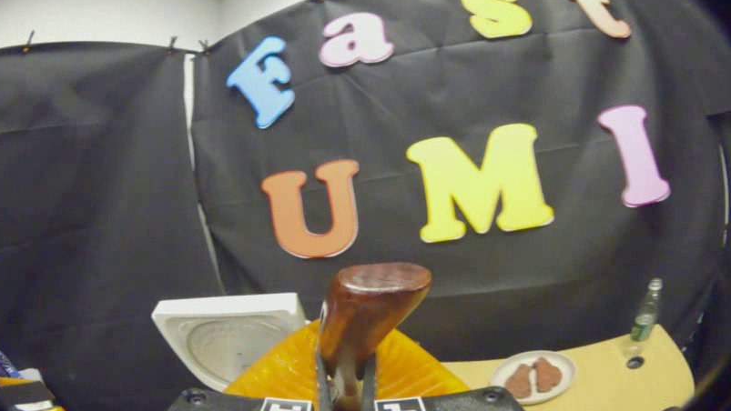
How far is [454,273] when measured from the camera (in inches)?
28.39

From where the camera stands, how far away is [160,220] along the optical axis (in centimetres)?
74.0

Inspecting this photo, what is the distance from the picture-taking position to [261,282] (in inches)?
35.19

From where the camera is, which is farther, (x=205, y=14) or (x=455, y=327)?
(x=205, y=14)

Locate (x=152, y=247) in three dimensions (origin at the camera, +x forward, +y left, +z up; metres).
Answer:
(0.722, 0.654, -0.150)

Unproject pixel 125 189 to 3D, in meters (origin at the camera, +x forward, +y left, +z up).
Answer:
(0.716, 0.778, 0.061)

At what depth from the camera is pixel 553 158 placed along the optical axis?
64.4 centimetres

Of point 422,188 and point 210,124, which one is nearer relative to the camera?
point 422,188

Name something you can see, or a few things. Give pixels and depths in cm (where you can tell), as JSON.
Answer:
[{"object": "cooker lid", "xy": [229, 332]}, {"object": "small bottle", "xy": [646, 311]}, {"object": "spoon handle", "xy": [368, 309], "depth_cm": 7.7}]

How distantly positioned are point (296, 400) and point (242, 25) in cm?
141.4

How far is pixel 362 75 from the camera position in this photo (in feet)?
2.635

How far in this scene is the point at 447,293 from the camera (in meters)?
0.722

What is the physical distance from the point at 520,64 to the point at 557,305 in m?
0.759

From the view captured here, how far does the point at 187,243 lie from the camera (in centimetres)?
83.4

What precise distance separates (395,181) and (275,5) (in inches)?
40.00

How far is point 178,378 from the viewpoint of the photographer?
69.8 cm

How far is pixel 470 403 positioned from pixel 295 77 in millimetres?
993

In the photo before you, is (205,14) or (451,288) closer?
(451,288)
